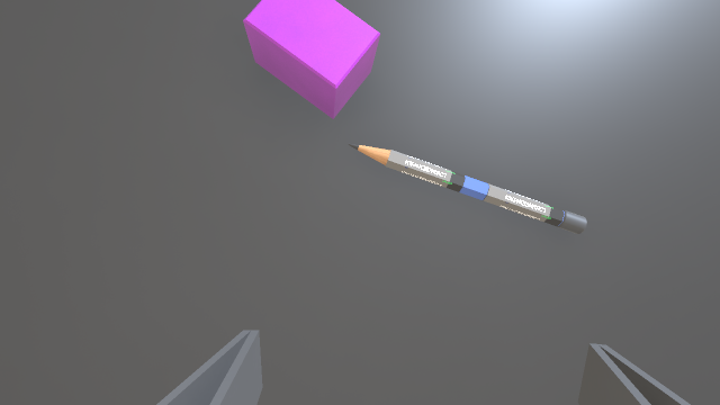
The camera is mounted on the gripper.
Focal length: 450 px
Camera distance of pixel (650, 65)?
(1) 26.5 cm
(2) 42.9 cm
1
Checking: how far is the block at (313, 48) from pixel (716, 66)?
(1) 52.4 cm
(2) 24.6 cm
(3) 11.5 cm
2
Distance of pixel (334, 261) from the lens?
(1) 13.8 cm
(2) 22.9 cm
2
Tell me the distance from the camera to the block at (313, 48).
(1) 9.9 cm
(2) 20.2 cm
2
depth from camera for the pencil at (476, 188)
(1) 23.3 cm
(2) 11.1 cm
1
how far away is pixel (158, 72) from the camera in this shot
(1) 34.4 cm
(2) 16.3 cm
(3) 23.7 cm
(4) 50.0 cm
3
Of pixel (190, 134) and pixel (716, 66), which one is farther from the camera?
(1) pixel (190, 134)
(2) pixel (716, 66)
2
